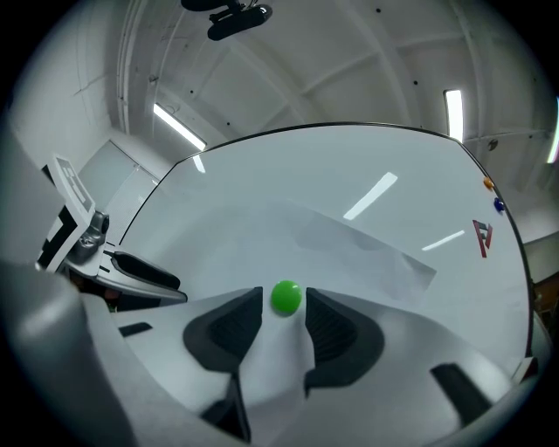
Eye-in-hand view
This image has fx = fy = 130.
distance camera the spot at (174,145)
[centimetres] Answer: 256.4
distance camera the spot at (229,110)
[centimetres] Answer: 217.5
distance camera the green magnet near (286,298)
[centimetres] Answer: 11.7
